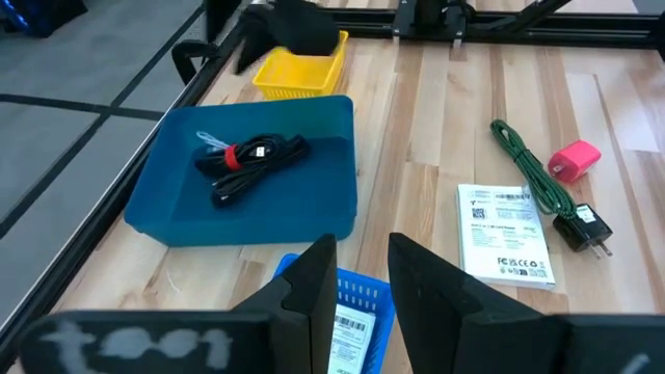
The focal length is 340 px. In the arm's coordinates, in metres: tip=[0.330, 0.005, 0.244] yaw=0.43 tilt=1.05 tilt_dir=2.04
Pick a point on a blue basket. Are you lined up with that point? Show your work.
Blue basket: pixel (364, 292)
Spot straight below the gripper: below the picture
Offset right in the picture ≈ 0.001 m
Offset up in the picture ≈ 0.072 m
Picture right, in the arm's axes = (cos(yaw), sin(yaw)) = (cos(0.43), sin(0.43)) = (0.909, 0.417)
Picture up, in the arm's axes = (-sin(yaw), cos(yaw)) = (-0.417, 0.909)
Move = offset right × picture right + offset up × picture up = 0.001 × (0.909, 0.417) + 0.072 × (-0.417, 0.909) = (-0.029, 0.066) m
Target = tip + move = (0.330, 0.005) + (-0.029, 0.066) = (0.301, 0.071) m
Distance to move = √((-0.029)² + 0.066²) = 0.072 m
Lined up (within 0.02 m)? 0.072 ≥ 0.02, so no
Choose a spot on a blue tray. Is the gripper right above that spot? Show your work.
Blue tray: pixel (298, 206)
Spot straight below the gripper: below the picture
Offset right in the picture ≈ -0.074 m
Offset up in the picture ≈ 0.205 m
Picture right, in the arm's axes = (cos(yaw), sin(yaw)) = (cos(0.43), sin(0.43)) = (0.909, 0.417)
Picture up, in the arm's axes = (-sin(yaw), cos(yaw)) = (-0.417, 0.909)
Move = offset right × picture right + offset up × picture up = -0.074 × (0.909, 0.417) + 0.205 × (-0.417, 0.909) = (-0.153, 0.155) m
Target = tip + move = (0.330, 0.005) + (-0.153, 0.155) = (0.177, 0.160) m
Distance to move = √((-0.153)² + 0.155²) = 0.218 m
Lined up (within 0.02 m)? 0.218 ≥ 0.02, so no
